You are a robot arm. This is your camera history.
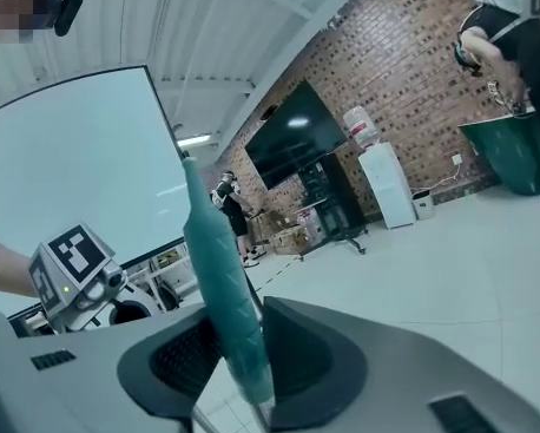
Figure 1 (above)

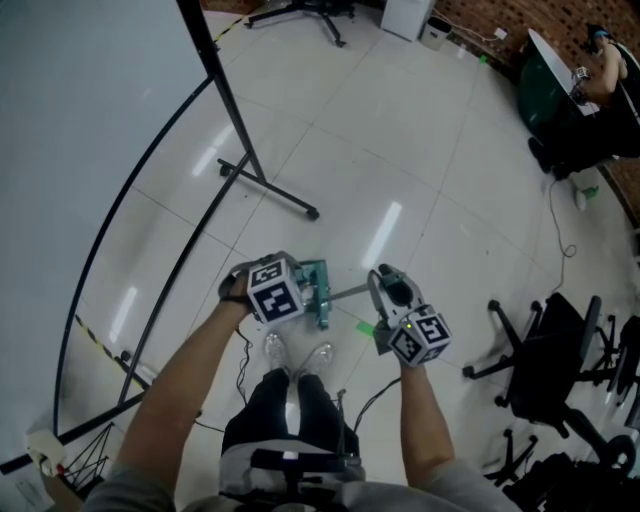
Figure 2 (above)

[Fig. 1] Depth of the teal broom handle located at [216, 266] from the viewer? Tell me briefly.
Roughly 8 centimetres.
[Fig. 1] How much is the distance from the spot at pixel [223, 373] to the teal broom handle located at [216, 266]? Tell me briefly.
approx 121 centimetres
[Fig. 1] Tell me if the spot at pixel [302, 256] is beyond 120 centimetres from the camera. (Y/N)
Y
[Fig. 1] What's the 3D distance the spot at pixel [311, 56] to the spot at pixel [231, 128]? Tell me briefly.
roughly 197 centimetres
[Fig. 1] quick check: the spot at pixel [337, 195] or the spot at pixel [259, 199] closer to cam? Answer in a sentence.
The closer one is the spot at pixel [337, 195].
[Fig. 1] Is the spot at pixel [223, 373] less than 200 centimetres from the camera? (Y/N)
Y
